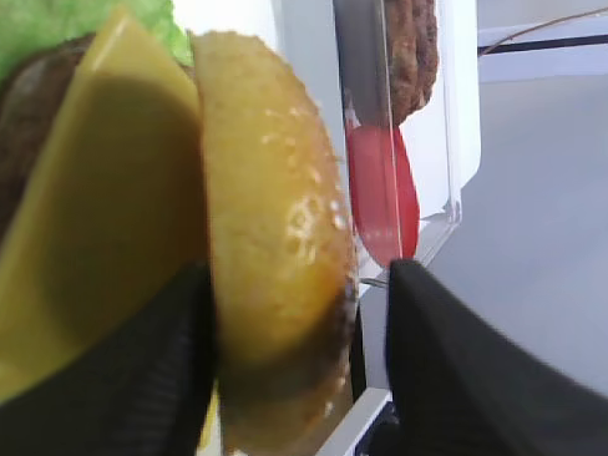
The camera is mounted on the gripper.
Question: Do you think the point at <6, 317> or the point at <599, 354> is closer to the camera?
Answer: point at <6, 317>

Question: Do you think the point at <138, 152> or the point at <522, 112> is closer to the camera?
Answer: point at <138, 152>

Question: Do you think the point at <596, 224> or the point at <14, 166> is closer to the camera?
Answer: point at <14, 166>

